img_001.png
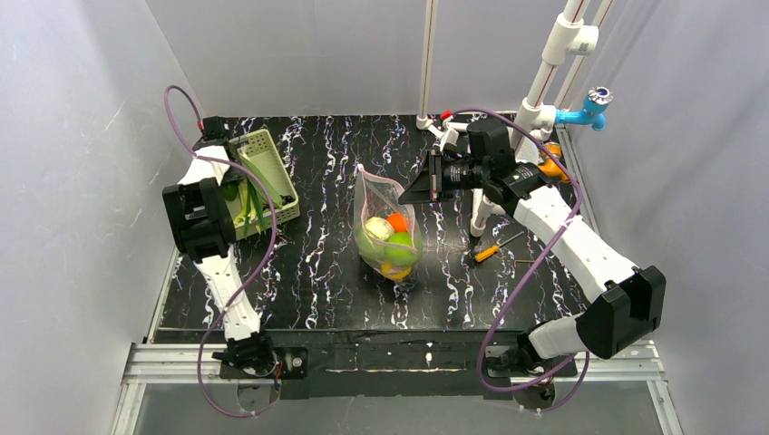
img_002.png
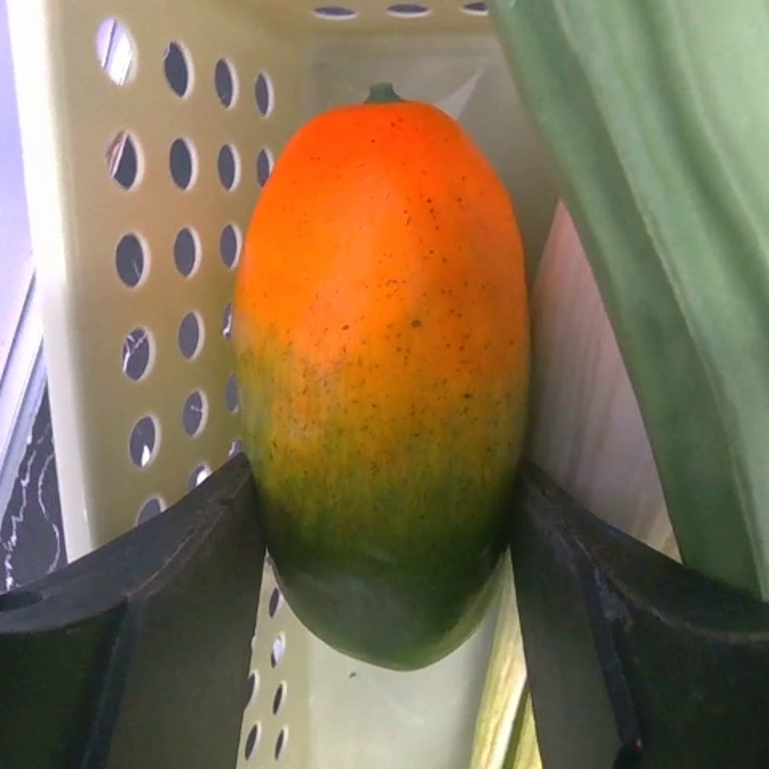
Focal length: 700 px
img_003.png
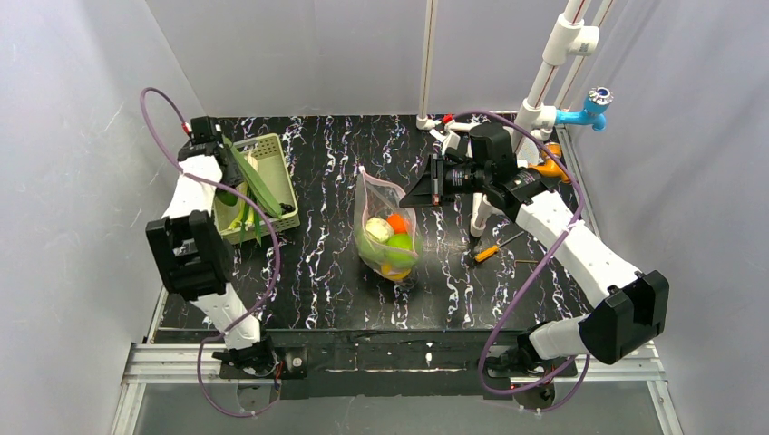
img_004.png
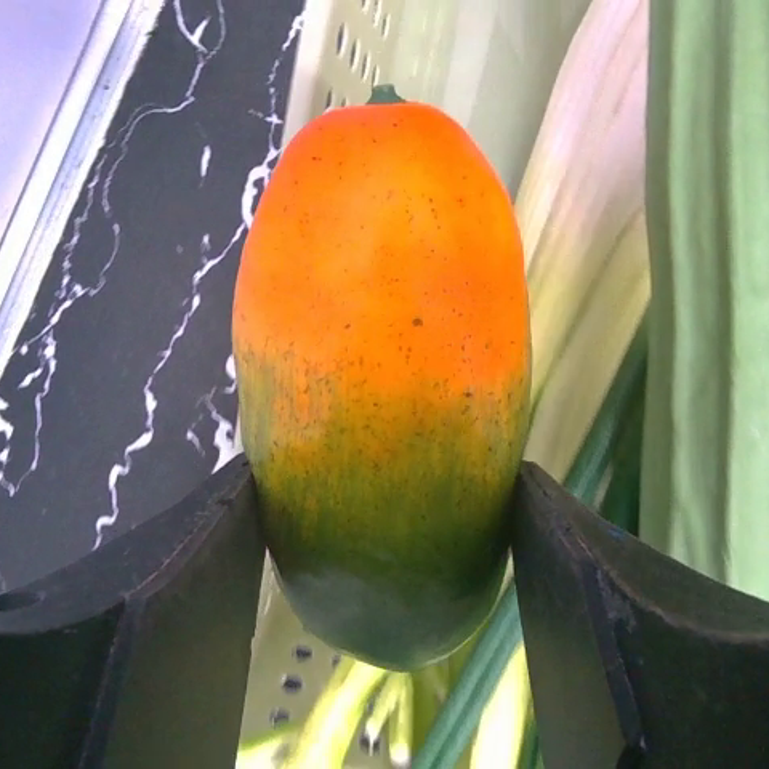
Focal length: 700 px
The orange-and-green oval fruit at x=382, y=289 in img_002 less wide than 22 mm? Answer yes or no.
no
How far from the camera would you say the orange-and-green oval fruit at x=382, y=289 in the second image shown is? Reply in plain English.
Looking through the camera, the orange-and-green oval fruit at x=382, y=289 in the second image shown is about 106 mm away.
